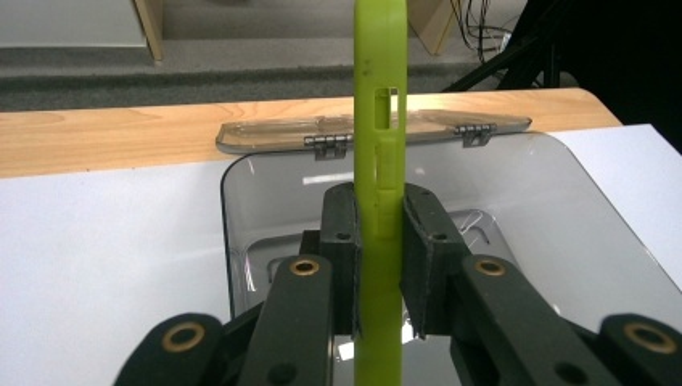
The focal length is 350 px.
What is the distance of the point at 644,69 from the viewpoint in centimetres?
107.3

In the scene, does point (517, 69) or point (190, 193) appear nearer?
point (190, 193)

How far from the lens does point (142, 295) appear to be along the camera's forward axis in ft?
0.770

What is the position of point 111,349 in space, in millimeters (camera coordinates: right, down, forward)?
(-142, 97, 214)

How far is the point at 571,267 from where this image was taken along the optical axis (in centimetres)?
24.6

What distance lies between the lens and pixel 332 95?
4.489 ft

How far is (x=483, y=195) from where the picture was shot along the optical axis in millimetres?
327

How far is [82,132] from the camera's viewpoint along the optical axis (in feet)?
1.074

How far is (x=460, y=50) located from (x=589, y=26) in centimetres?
61.5

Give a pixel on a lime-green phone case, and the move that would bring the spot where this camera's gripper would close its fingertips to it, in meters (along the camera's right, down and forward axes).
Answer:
(378,161), offset (0.001, -0.016, -0.018)

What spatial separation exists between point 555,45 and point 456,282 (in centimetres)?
149.5

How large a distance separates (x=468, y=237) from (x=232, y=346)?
10.66 inches

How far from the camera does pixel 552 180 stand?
25.4 centimetres

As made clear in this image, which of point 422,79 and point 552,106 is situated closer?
point 552,106

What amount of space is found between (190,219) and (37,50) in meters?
1.471

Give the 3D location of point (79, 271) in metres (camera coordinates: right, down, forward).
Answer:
(-0.180, 0.053, 0.237)

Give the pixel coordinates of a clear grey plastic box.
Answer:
(515, 209)

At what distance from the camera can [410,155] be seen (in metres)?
0.243

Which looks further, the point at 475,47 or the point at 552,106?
the point at 475,47
